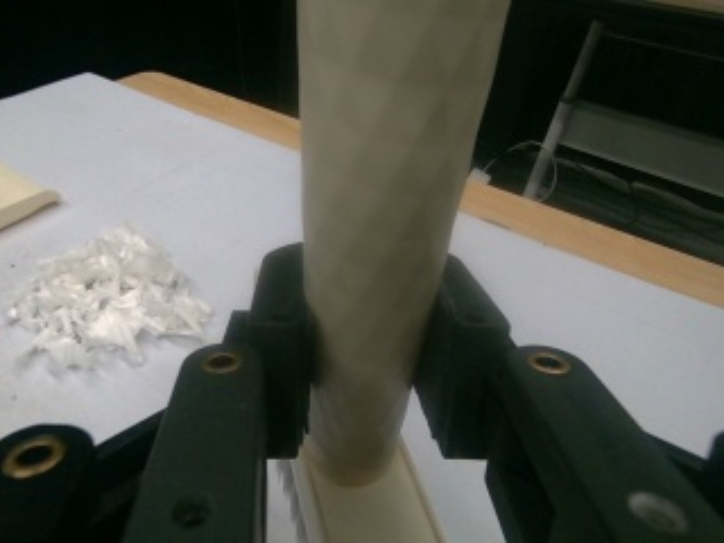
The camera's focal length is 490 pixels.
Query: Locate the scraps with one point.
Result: x=105, y=299
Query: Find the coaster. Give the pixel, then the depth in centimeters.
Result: no coaster in view
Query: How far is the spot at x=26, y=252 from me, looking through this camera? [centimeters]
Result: 34 cm
